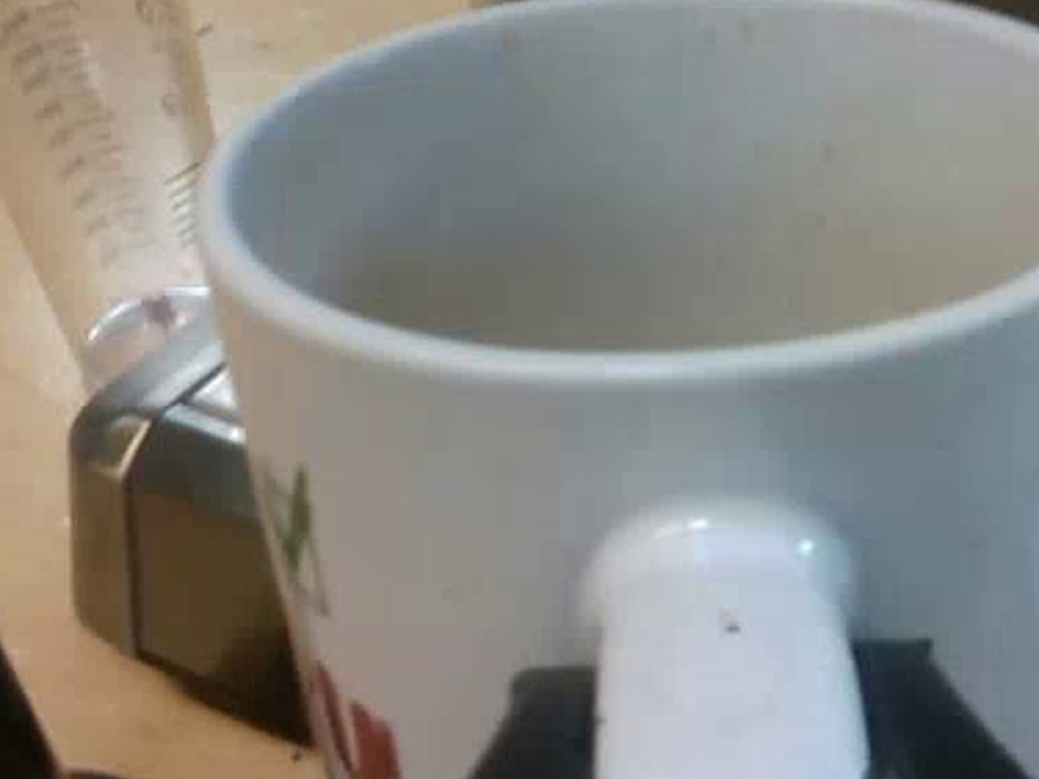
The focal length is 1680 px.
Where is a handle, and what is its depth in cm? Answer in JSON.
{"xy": [733, 755], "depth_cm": 9.5}
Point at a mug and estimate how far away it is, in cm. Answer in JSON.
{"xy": [689, 332], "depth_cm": 19.1}
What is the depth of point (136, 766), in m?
0.294
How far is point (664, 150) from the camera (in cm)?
18.1
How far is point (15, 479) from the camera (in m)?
0.357
